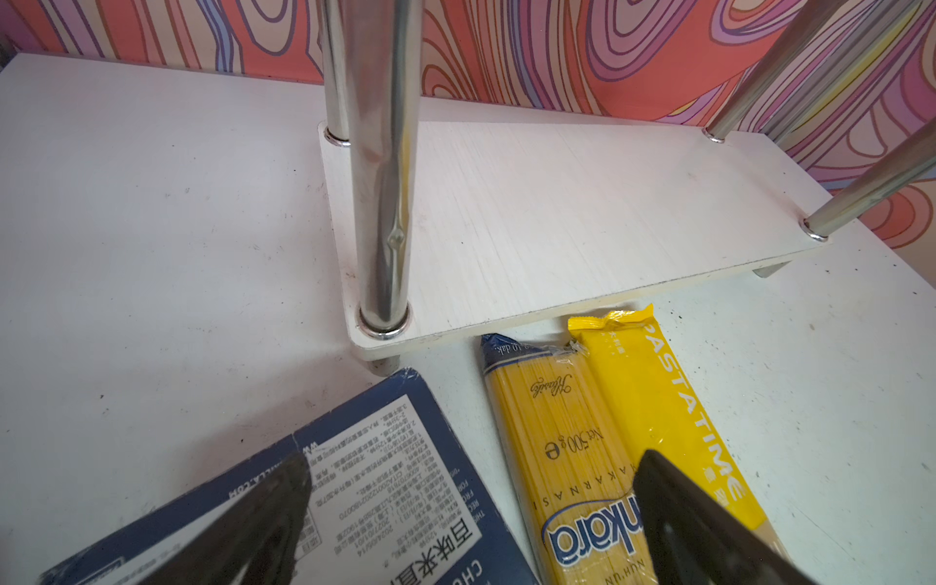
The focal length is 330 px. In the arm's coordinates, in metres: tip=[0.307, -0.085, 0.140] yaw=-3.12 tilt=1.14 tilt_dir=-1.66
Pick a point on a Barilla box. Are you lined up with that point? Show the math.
Barilla box: at (404, 522)
Spot straight below the gripper: (437, 500)
Gap right in the image ≈ -0.013 m
Gap up in the image ≈ -0.008 m
Image right, in the arm's axes = (cos(yaw), sin(yaw)) = (cos(-3.12), sin(-3.12)) = (-1.000, -0.022)
Image up, in the arm's axes = (-sin(yaw), cos(yaw)) = (0.022, -1.000)
Move = gap right × image right + gap up × image up = -0.013 × (-1.000, -0.022) + (-0.008) × (0.022, -1.000) = (0.013, 0.008) m
Target = tip + move = (0.307, -0.085) + (0.013, 0.008) = (0.320, -0.077) m
Distance to move = √(0.013² + 0.008²) = 0.015 m
Lined up (within 0.02 m)? 0.015 < 0.02, so yes
